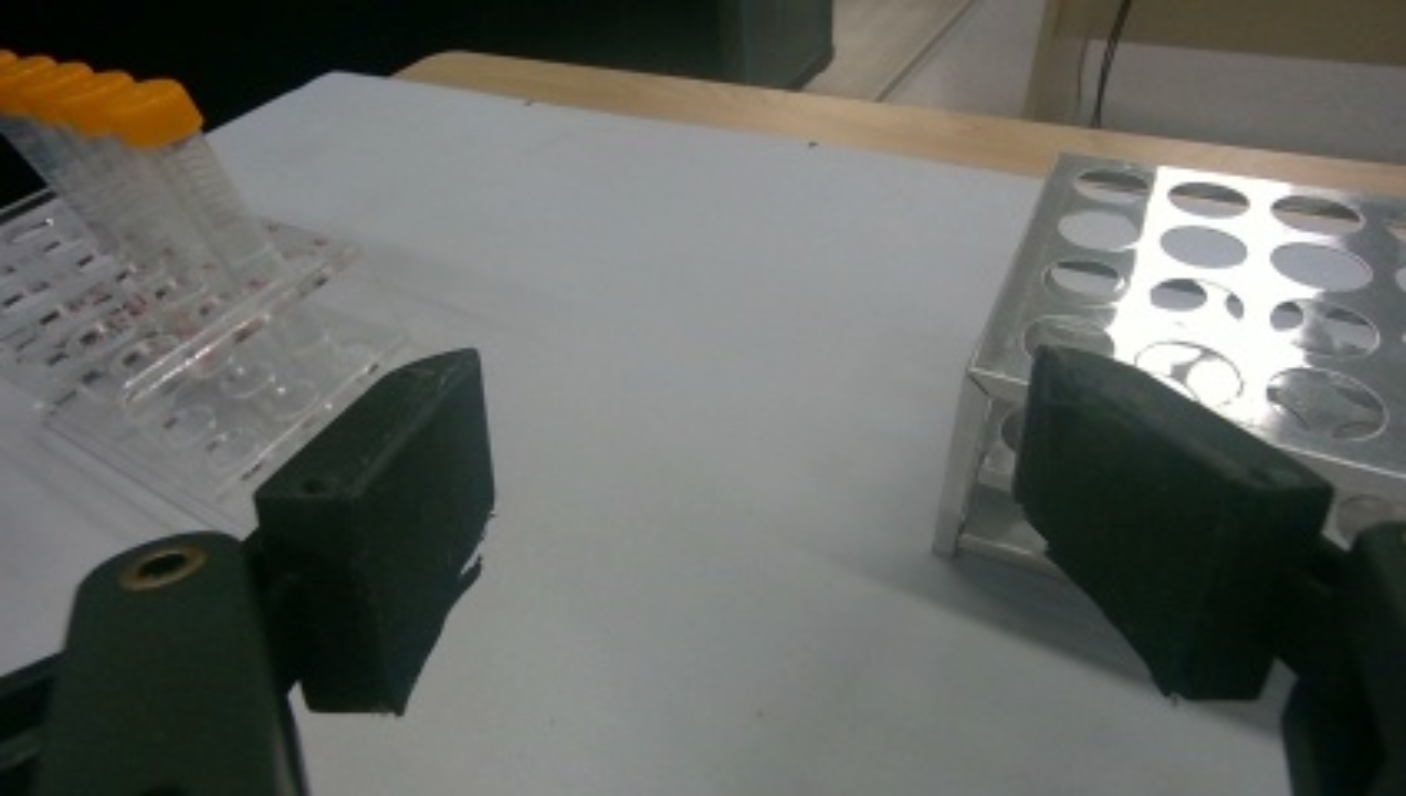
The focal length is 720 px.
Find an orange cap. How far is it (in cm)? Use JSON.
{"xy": [154, 114], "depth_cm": 19.5}
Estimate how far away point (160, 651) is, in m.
0.055
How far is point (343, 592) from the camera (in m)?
0.069
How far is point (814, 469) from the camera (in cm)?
23.3
